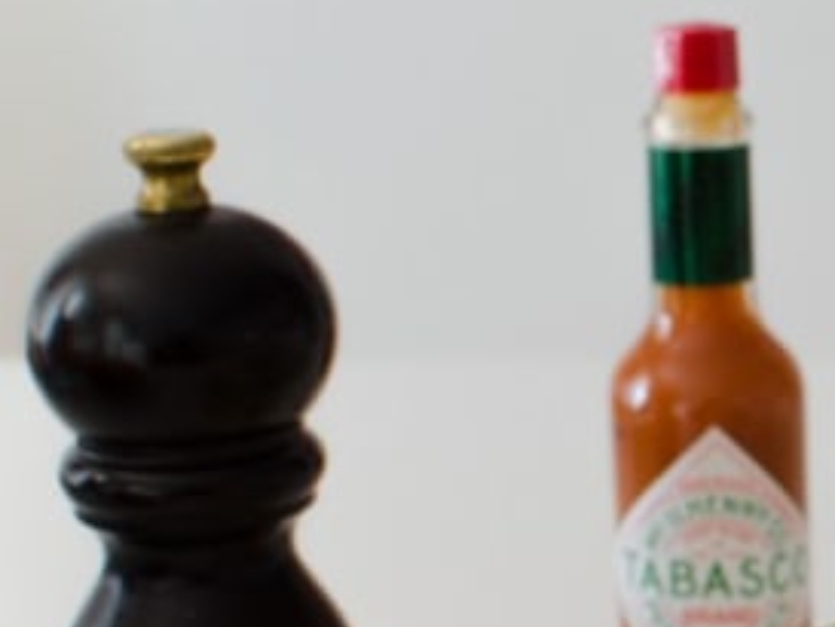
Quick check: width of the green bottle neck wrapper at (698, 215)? Around 0.7 inches
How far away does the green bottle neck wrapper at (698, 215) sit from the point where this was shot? Around 33.6 inches
